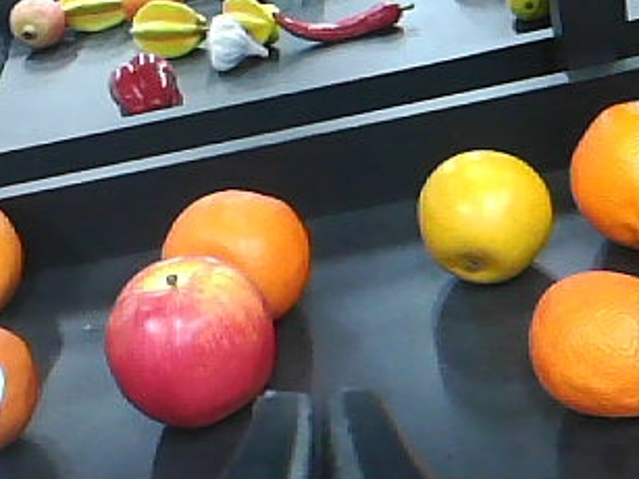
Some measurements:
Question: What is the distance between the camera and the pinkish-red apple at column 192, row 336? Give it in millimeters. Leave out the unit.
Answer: 564

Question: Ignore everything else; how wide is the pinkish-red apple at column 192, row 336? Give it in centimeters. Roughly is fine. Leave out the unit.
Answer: 9

